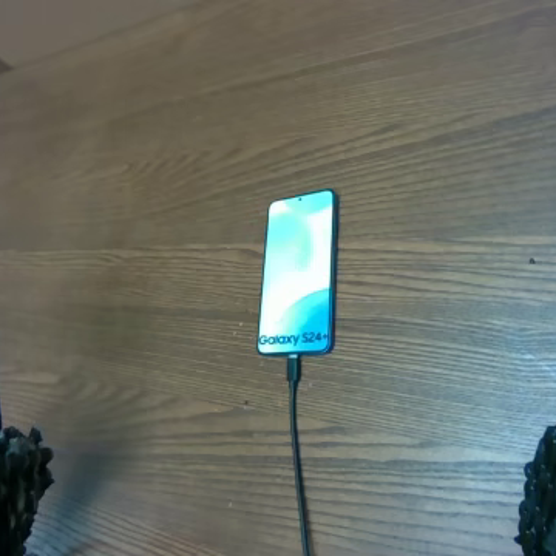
### how far the phone at pixel column 300, row 238 from gripper fingers
I need it in cm. A rough figure will do.
40cm, roughly.

